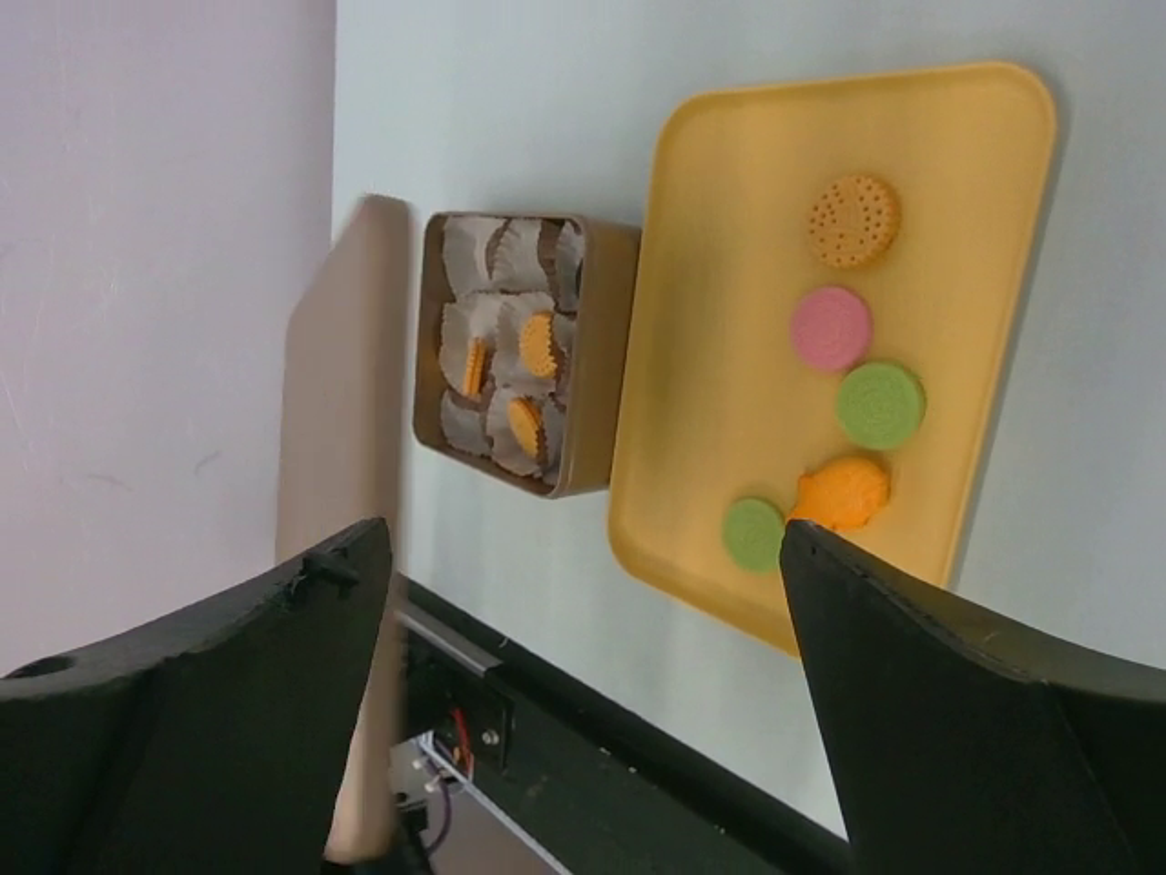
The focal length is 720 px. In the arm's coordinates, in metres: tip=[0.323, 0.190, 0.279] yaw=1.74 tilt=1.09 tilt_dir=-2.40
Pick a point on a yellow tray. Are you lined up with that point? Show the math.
Yellow tray: at (726, 418)
Going straight down, the gripper lands at: (984, 459)
Error right in the image ≈ -0.147 m
Error up in the image ≈ 0.018 m
Image right, in the arm's axes = (cos(yaw), sin(yaw)) = (cos(1.74), sin(1.74)) = (-0.168, 0.986)
Image up, in the arm's axes = (-sin(yaw), cos(yaw)) = (-0.986, -0.168)
Move = error right * image right + error up * image up = -0.147 * (-0.168, 0.986) + 0.018 * (-0.986, -0.168) = (0.007, -0.148) m
New position = tip + move = (0.323, 0.190) + (0.007, -0.148) = (0.330, 0.042) m
Length of the move = sqrt(0.007^2 + (-0.148)^2) = 0.148 m
Lined up (within 0.02 m)? 0.148 >= 0.02, so no
